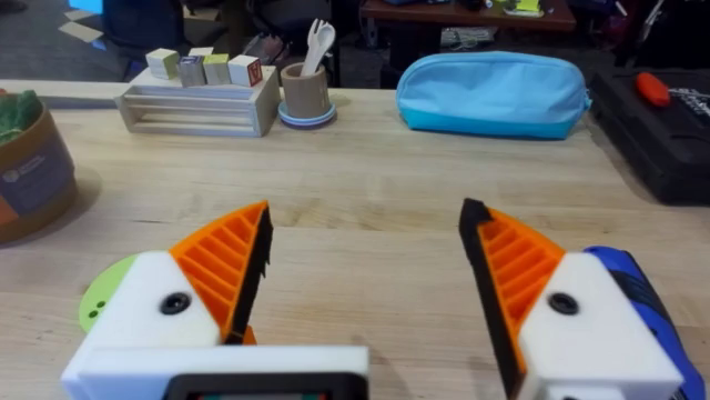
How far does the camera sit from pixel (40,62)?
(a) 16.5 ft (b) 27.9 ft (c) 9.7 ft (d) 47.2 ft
c
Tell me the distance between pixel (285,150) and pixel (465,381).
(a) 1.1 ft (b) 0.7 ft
a
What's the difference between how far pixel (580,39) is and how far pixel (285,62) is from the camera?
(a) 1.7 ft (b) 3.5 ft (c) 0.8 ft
a
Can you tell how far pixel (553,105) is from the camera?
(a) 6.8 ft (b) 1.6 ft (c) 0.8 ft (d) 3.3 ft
b
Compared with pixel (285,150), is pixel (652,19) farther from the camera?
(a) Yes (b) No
a
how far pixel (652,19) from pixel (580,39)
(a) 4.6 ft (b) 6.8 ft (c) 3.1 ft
a
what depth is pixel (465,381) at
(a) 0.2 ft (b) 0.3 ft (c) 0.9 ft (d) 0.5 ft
c
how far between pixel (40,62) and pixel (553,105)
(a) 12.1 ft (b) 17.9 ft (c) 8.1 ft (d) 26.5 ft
a
